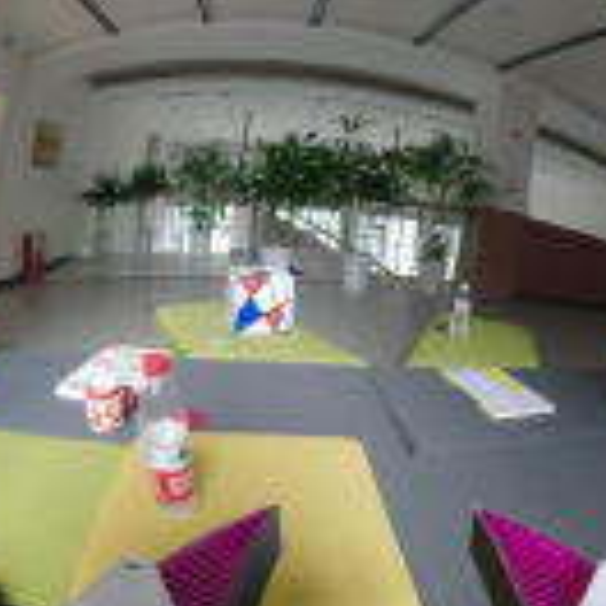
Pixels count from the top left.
Question: Between the spot at 121,144 and the spot at 135,360, which is further from where the shot was taken?
a. the spot at 135,360
b. the spot at 121,144
Answer: b

Question: Is it the spot at 351,167 or the table at 438,493 that's closer to the camera?
a. the spot at 351,167
b. the table at 438,493
Answer: b

Question: Let me know the depth of the spot at 121,447.
a. 4.8 feet
b. 2.3 feet
Answer: b

Question: Estimate how far the table at 438,493 lies from the spot at 121,447 in the physical scene.
a. 0.8 feet
b. 0.5 feet
c. 1.2 feet
d. 2.0 feet
Answer: d

